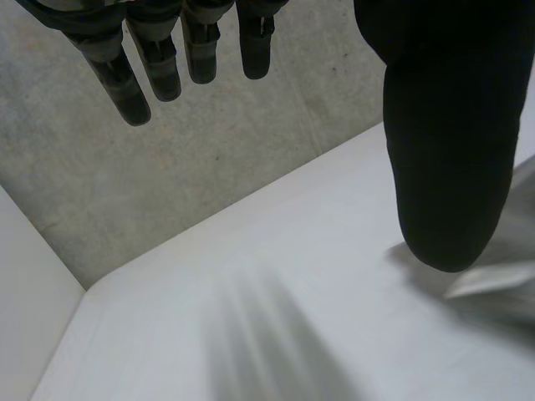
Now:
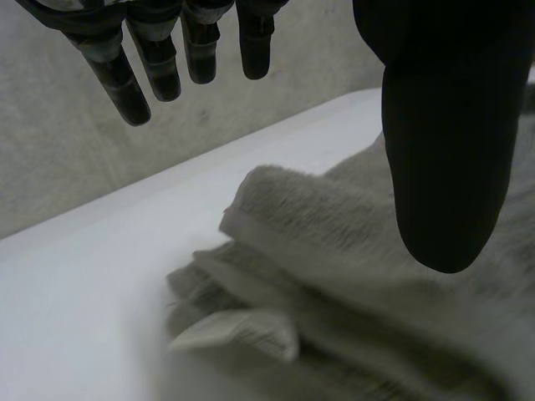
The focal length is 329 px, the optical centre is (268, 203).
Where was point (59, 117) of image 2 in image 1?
[280, 98]
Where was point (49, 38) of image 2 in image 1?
[273, 34]
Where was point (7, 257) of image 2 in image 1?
[260, 208]
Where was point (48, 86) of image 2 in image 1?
[272, 74]
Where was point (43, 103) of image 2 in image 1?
[269, 88]
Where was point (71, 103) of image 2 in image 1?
[287, 85]
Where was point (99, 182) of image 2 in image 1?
[306, 150]
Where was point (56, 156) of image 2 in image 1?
[277, 130]
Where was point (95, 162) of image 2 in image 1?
[304, 133]
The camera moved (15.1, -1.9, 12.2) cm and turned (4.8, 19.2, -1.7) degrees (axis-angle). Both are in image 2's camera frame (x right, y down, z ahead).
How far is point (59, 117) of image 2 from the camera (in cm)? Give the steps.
Match in image 1: (280, 98)
Lens distortion: small
Without the rotation = (280, 98) rotated by (-4.8, -19.2, 1.7) degrees = (171, 123)
Disparity in x = 171 - 59 = 112 px
Pixels from centre = 171 - 268 = -97 px
Depth = (focal length * move right - pixels from centre * move ahead) / disparity = (329 * 15.1 - (-97) * 12.2) / 112 = (4967.9 - (-1183.4)) / 112 = 6151.3 / 112 = 54.9 cm
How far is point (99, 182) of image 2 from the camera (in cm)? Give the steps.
Match in image 1: (306, 150)
Lens distortion: small
Without the rotation = (306, 150) rotated by (-4.8, -19.2, 1.7) degrees = (196, 177)
Disparity in x = 196 - 99 = 97 px
Pixels from centre = 196 - 268 = -72 px
Depth = (focal length * move right - pixels from centre * move ahead) / disparity = (329 * 15.1 - (-72) * 12.2) / 97 = (4967.9 - (-878.4)) / 97 = 5846.3 / 97 = 60.3 cm
